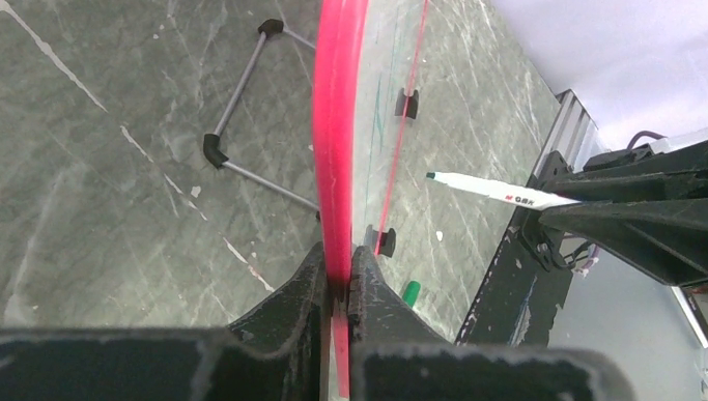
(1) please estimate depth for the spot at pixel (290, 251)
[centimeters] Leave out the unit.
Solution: 34.5
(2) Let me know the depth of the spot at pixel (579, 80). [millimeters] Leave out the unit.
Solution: 763
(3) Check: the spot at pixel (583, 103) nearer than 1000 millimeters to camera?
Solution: yep
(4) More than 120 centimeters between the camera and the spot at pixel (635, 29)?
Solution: nope
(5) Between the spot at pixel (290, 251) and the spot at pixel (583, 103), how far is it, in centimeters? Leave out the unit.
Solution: 66.9
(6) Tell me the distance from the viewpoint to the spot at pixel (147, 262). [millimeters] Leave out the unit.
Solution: 281
